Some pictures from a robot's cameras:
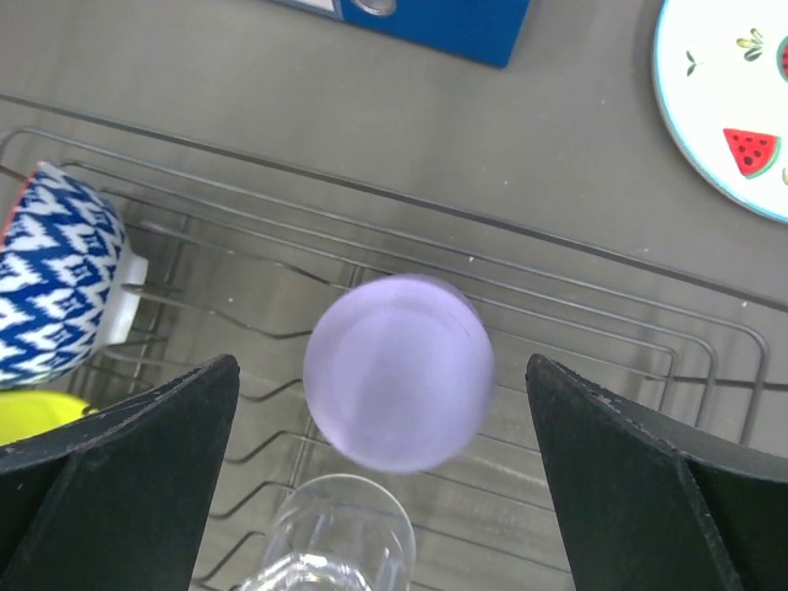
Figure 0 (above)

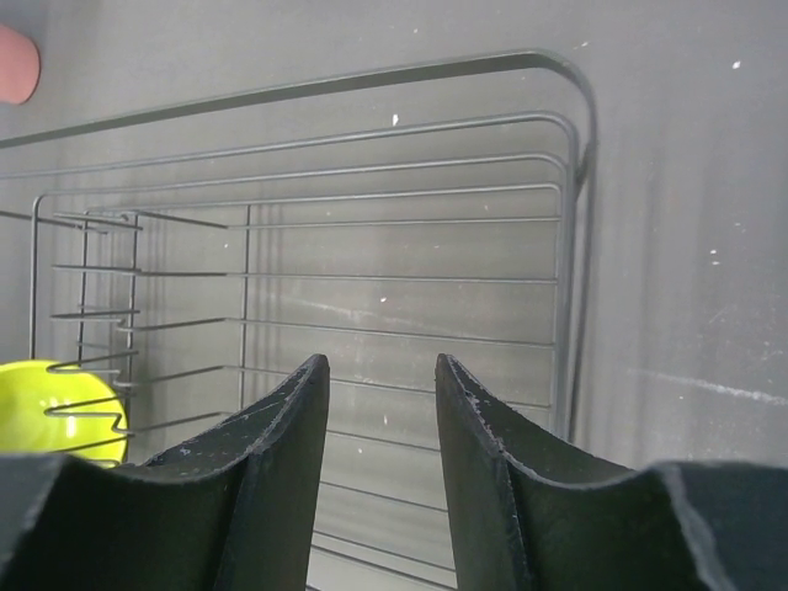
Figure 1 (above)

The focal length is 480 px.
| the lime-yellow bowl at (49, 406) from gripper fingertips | 303 mm |
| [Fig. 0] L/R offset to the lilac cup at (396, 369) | right: 5 mm |
